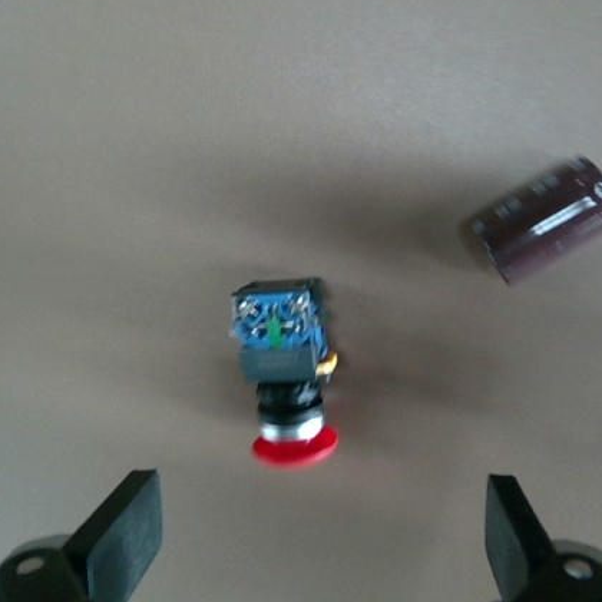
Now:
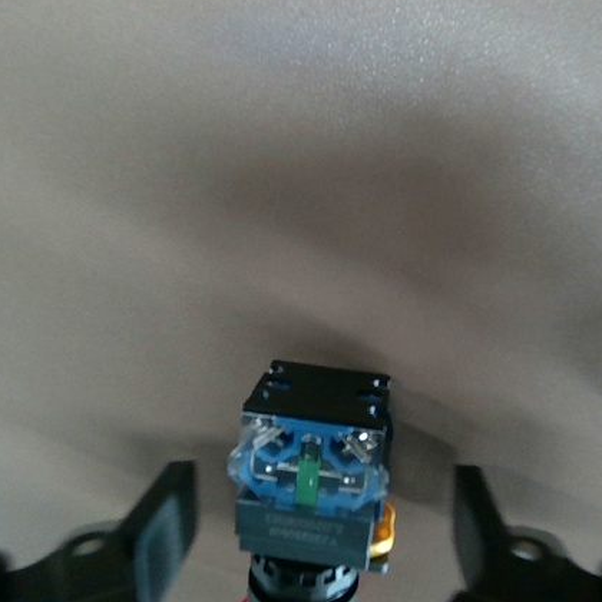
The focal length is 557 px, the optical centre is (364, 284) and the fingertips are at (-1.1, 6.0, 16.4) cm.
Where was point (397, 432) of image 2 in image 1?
[329, 309]
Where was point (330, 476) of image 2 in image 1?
[286, 327]
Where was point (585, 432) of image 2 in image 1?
[441, 288]
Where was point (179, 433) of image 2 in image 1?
[203, 350]
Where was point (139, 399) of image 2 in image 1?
[176, 332]
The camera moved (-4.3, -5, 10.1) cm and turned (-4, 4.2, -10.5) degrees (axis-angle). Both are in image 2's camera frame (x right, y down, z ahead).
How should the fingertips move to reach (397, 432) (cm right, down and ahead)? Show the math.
Same point in image 1: (329, 309)
Lens distortion: small
With the camera's turn undone = (329, 309) rotated by (4, -4.2, 10.5) degrees = (288, 260)
Parallax in y = 260 - 432 = -172 px
Pixels from centre = 260 - 284 = -24 px
Depth = (focal length * move down - pixels from centre * move ahead) / parallax = (557 * (-5) - (-24) * 10.1) / (-172) = (-2785 - (-242.4)) / (-172) = -2542.6 / (-172) = 14.8 cm
Right of the camera = (x - centre x) * depth / focal length = (397 - 364) * 14.8 / 557 = 0.9 cm
Down from the camera = (y - centre y) * depth / focal length = (432 - 284) * 14.8 / 557 = 3.9 cm
From the fingertips = (right, down, depth) - fingertips = (0.9, 3.9, 14.8) - (-1.1, 6.0, 16.4) = (2.0, -2.1, -1.6) cm
If I closed now, would that point be between the fingertips? no
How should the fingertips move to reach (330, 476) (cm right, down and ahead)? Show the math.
Same point in image 1: (286, 327)
Lens distortion: small
With the camera's turn undone = (286, 327) rotated by (4, -4.2, 10.5) degrees = (241, 270)
Parallax in y = 270 - 476 = -206 px
Pixels from centre = 270 - 284 = -14 px
Depth = (focal length * move down - pixels from centre * move ahead) / parallax = (557 * (-5) - (-14) * 10.1) / (-206) = (-2785 - (-141.4)) / (-206) = -2643.6 / (-206) = 12.8 cm
Right of the camera = (x - centre x) * depth / focal length = (330 - 364) * 12.8 / 557 = -0.8 cm
Down from the camera = (y - centre y) * depth / focal length = (476 - 284) * 12.8 / 557 = 4.4 cm
From the fingertips = (right, down, depth) - fingertips = (-0.8, 4.4, 12.8) - (-1.1, 6.0, 16.4) = (0.3, -1.6, -3.6) cm
If I closed now, would that point be between the fingertips? no
